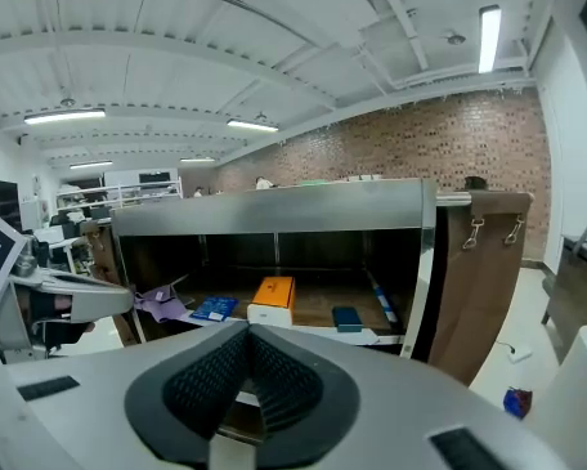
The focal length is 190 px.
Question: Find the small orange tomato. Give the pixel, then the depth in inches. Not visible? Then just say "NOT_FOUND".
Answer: NOT_FOUND

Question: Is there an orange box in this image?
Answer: Yes.

